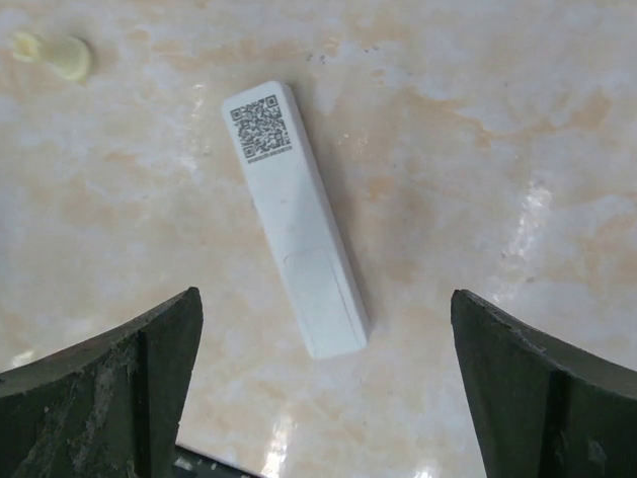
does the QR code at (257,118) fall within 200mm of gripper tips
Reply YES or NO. YES
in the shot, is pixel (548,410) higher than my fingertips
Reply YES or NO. NO
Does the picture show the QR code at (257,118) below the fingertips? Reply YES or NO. NO
